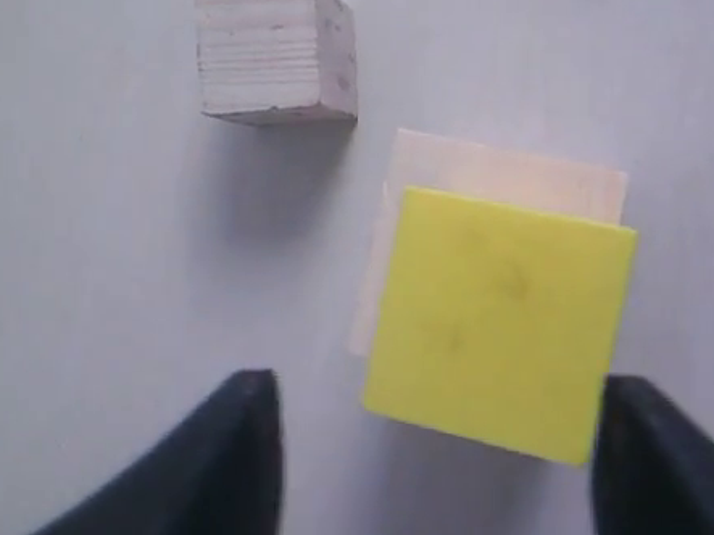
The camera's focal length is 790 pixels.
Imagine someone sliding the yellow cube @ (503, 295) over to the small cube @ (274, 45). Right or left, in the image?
left

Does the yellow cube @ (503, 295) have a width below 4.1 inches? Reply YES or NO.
YES

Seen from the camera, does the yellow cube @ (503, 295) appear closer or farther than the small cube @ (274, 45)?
closer

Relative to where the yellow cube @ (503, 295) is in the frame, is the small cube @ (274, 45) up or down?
up

